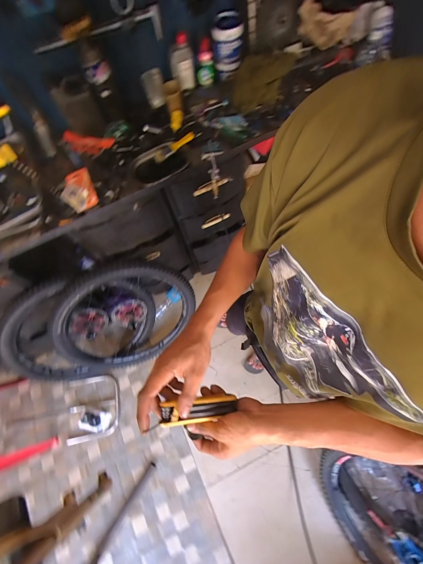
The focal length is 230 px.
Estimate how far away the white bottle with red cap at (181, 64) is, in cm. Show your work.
Edge pixels: (179, 32), (185, 90)
Physical span ~ 21.5 cm
Apparent span = sqrt((185 - 179)**2 + (90 - 32)**2) = 58 px
Depth = focal length * physical span / apparent span = 230 * 21.5 / 58 = 85.3 cm
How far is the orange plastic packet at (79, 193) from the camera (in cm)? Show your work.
Edge pixels: (70, 173), (85, 211)
Physical span ~ 13.4 cm
Apparent span = sqrt((85 - 70)**2 + (211 - 173)**2) = 41 px
Depth = focal length * physical span / apparent span = 230 * 13.4 / 41 = 75.2 cm
